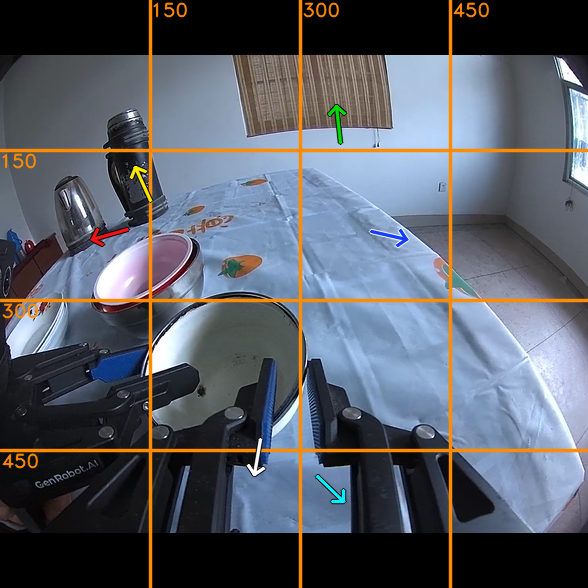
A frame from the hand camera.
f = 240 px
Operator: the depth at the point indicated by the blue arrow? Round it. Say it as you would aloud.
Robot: twelve inches
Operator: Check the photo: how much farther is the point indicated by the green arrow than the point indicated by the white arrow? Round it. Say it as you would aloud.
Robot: fifty-two inches
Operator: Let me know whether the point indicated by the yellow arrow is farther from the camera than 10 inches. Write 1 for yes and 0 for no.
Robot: 1
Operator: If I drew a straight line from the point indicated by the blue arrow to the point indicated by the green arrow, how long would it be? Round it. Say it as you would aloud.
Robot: seventy inches
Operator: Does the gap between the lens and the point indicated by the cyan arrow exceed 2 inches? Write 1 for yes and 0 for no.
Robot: 1
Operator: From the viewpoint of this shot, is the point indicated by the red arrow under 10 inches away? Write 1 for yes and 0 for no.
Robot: 0
